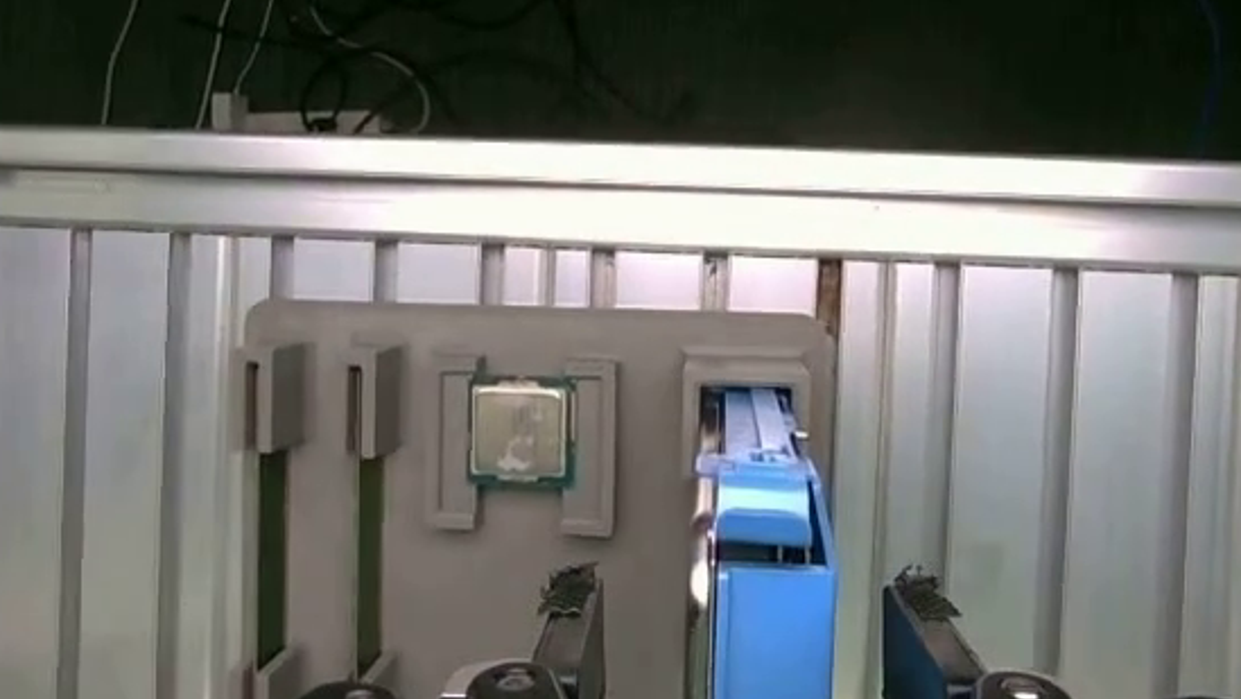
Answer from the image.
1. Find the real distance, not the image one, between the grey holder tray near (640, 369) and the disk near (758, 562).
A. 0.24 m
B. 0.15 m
B
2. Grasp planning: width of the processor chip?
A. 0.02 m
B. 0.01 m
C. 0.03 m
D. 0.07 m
C
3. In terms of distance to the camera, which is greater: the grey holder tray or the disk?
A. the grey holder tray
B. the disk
A
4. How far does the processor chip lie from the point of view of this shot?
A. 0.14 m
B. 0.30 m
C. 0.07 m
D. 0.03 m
B
